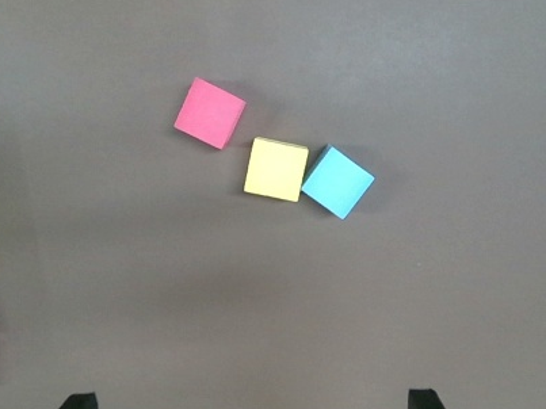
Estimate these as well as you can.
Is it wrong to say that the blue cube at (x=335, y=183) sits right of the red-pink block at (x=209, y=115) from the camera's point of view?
No
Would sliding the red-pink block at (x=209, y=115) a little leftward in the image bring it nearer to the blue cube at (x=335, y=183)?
No
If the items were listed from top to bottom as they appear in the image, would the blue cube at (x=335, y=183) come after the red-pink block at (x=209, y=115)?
Yes
